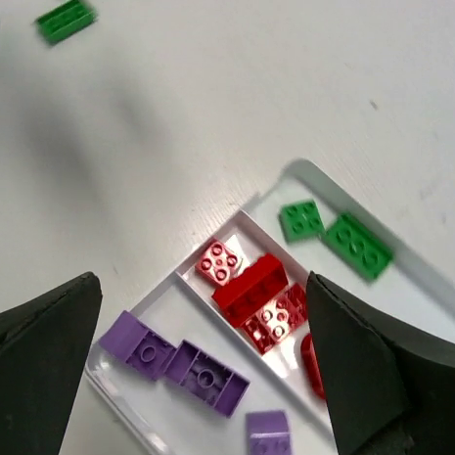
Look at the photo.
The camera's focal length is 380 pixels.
Query: Facing the camera, which way do I nudge the purple lego seen at column 197, row 372 so it gets nearer the purple brick seen at column 267, row 426, my right or left? Return JSON.
Result: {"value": "left"}
Query: If the purple brick seen at column 267, row 426 tows the purple lego seen at column 197, row 372 behind it, which way is the pair heading in the image, left or right? Return JSON.
Result: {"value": "right"}
